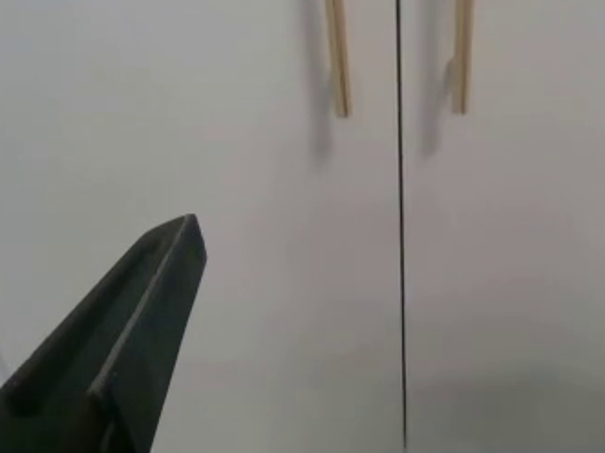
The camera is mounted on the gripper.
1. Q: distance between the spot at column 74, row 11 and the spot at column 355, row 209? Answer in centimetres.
23.8 cm
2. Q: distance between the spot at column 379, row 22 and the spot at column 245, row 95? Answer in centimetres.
10.7 cm
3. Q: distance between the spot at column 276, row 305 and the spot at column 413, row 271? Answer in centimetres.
13.1 cm
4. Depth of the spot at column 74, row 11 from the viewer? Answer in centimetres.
40.9 cm
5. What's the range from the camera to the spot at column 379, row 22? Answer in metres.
0.392 m
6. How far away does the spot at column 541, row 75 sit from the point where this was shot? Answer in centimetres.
40.1 cm
